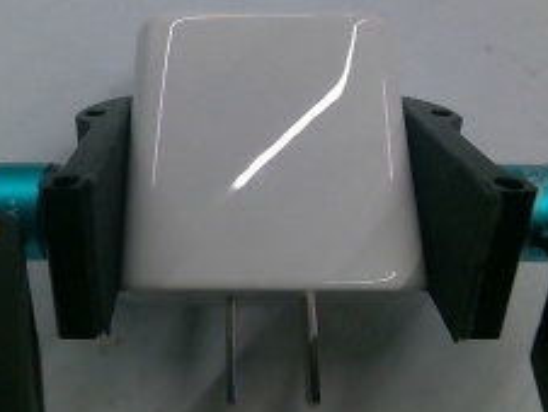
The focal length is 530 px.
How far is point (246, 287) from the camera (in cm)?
7.6
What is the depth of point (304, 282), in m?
0.077
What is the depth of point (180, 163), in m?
0.083
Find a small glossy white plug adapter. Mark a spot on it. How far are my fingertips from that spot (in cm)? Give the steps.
Where the fingertips would meet: pixel (261, 168), depth ≈ 11.4 cm
Small glossy white plug adapter: pixel (270, 202), depth ≈ 8.0 cm
Forward = object depth − fingertip depth = 8.0 − 11.4 = -3.4 cm
Right of the fingertips ≈ -0.1 cm
Down from the fingertips ≈ 0.3 cm
Distance = √(forward² + right² + down²) = √((-3.4)² + (-0.1)² + 0.3²) = 3.4 cm
